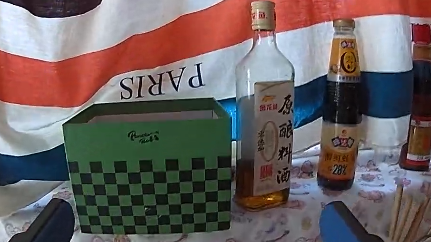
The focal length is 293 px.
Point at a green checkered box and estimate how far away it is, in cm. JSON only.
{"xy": [149, 175], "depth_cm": 29.4}
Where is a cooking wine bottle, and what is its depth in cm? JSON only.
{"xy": [266, 114], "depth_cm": 32.8}
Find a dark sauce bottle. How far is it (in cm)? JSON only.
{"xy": [342, 109], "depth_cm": 36.5}
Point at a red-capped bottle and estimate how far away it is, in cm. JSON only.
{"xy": [420, 109], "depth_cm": 38.5}
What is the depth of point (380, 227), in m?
0.358
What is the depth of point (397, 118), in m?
0.337
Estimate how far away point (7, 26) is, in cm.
31.5
